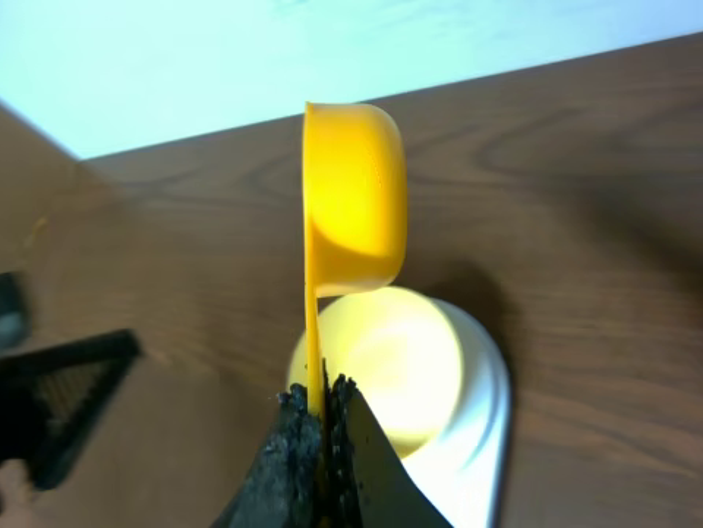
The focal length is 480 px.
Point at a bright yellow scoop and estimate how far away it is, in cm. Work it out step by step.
Position in the image: (353, 153)
Edges: (305, 259), (402, 259)
Size in pixels = 402 − 305 = 97 px
Real size ≈ 2.4 cm
Depth = focal length × real size / size in pixels = 480 × 2.4 / 97 = 11.9 cm
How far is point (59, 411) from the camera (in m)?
0.221
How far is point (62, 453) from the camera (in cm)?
21.5
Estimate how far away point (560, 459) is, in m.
0.298
